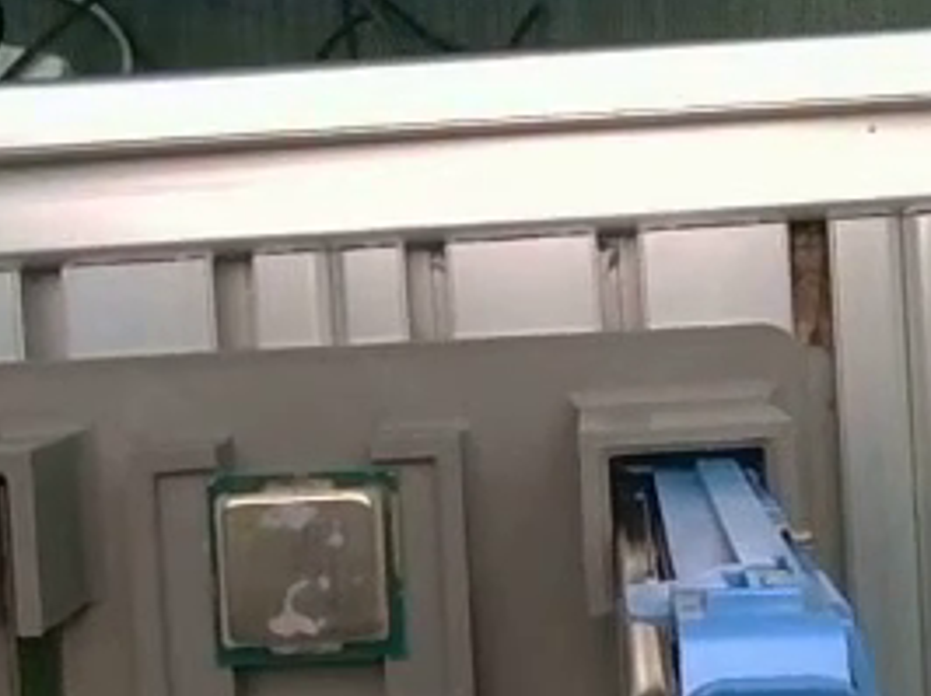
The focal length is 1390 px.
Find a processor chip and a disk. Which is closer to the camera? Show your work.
Processor chip: pixel (306, 571), depth: about 26.8 cm
Disk: pixel (757, 631), depth: about 14.2 cm
Compare the depths: 14.2 < 26.8
Closer to the camera: disk
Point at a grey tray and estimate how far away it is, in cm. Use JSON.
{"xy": [481, 386], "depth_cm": 28.2}
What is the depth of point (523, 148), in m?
0.288
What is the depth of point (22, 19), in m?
1.109
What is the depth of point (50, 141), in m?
0.284
